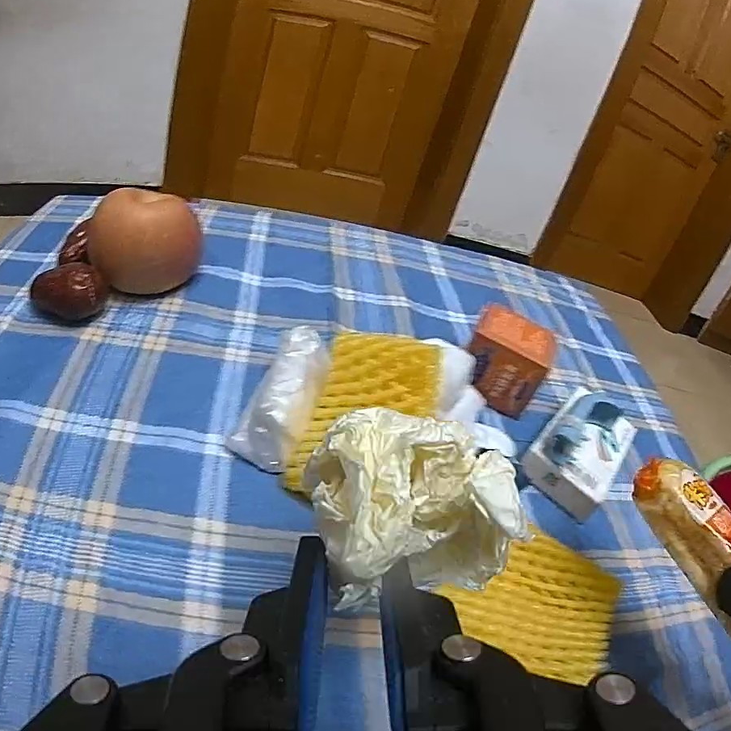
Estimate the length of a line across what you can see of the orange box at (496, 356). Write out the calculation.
Real span ≈ 4.7 cm
Edge pixels: (470, 342), (542, 381)
Apparent span = √((542 - 470)² + (381 - 342)²) = 82 px
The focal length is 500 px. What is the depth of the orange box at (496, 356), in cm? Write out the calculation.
Distance = focal length · real span / apparent span = 500 · 4.7 / 82 = 28.7 cm
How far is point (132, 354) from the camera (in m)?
0.250
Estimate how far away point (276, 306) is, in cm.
31.1
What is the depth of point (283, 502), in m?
0.213
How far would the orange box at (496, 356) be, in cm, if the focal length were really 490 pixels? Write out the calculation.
Distance = focal length · real span / apparent span = 490 · 4.7 / 82 = 28.1 cm
